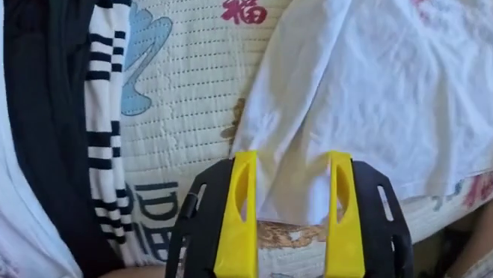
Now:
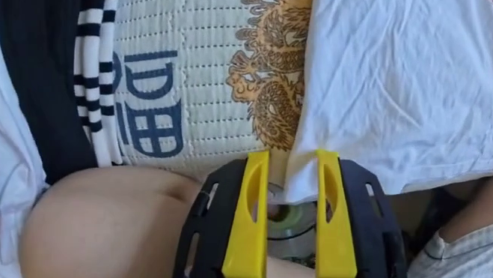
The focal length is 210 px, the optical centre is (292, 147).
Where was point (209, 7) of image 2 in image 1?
[197, 143]
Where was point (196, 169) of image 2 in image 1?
hidden
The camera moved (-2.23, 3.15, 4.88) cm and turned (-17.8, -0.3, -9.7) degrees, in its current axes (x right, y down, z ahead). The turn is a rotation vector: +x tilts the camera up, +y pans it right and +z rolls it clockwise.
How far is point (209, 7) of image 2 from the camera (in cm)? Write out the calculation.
Same point in image 1: (197, 143)
Lens distortion: too large to triangulate
Estimated depth ≈ 13.8 cm
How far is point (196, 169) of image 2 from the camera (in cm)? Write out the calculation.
Same point in image 1: hidden, so can't triangulate
Estimated depth ≈ 17.8 cm
